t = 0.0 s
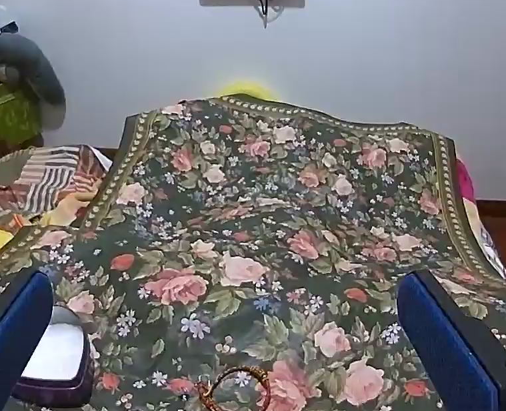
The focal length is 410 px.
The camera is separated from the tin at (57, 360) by 31.5 centimeters.
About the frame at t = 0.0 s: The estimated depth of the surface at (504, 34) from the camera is 136.4 centimeters.
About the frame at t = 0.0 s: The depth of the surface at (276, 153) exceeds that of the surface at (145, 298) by 47.5 centimeters.
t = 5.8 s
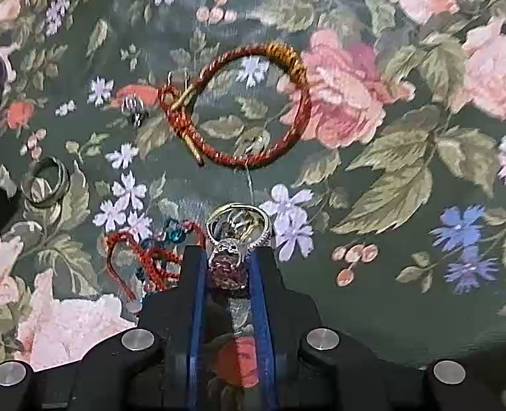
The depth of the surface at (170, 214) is 15.0 centimeters.
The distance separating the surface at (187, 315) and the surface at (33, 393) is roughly 3.9 centimeters.
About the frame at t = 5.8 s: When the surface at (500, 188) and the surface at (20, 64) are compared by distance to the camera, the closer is the surface at (500, 188).
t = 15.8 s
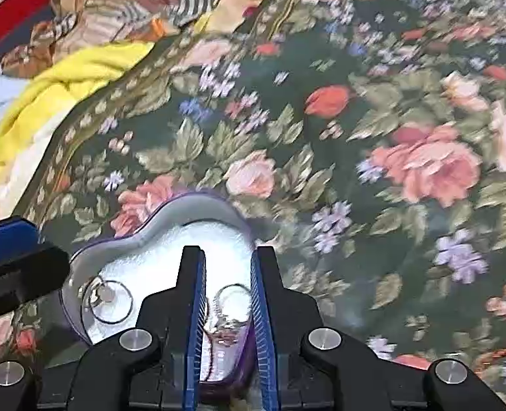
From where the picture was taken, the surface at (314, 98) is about 26.4 centimeters away.
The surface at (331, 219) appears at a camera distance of 22.6 centimeters.
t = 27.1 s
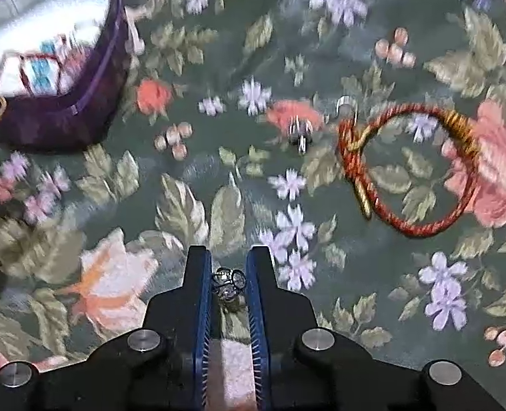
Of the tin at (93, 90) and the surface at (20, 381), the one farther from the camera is the tin at (93, 90).
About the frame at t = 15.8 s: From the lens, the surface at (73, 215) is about 25.8 centimeters away.
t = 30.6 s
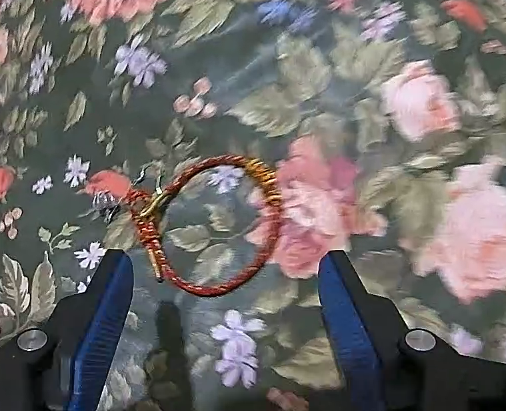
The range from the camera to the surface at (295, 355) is 13.8 centimeters.
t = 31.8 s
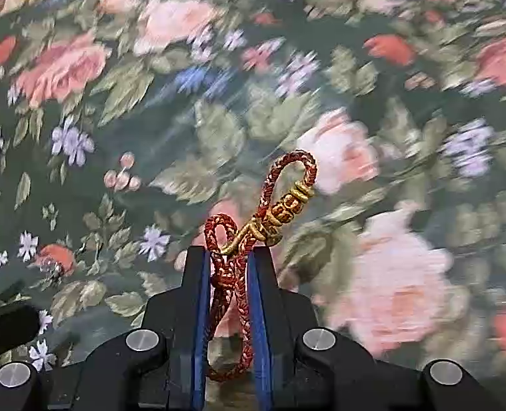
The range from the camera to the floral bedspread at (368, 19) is 21.6 centimeters.
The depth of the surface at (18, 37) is 24.7 centimeters.
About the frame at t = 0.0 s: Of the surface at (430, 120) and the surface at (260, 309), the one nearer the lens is the surface at (260, 309).
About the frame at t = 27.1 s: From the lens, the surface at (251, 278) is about 10.7 centimeters away.
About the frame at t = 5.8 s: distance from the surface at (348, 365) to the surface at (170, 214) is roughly 9.3 centimeters
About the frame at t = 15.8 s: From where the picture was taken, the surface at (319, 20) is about 45.4 centimeters away.
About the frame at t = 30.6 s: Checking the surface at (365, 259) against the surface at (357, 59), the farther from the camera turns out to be the surface at (357, 59).
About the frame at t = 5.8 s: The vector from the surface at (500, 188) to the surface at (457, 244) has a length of 2.2 centimeters.
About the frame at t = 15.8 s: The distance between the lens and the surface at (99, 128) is 30.1 centimeters.
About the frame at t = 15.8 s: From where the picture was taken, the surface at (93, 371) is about 7.0 centimeters away.
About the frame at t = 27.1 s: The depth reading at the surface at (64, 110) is 14.1 centimeters.
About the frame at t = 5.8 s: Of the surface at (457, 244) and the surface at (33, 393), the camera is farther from the surface at (457, 244).
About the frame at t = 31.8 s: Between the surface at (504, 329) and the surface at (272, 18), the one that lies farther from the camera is the surface at (272, 18).
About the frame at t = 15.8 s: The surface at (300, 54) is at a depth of 30.2 centimeters.
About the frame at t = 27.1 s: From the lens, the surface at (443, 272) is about 14.2 centimeters away.
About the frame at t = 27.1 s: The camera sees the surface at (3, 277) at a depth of 13.2 centimeters.
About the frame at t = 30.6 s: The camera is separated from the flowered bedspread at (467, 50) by 16.6 centimeters.
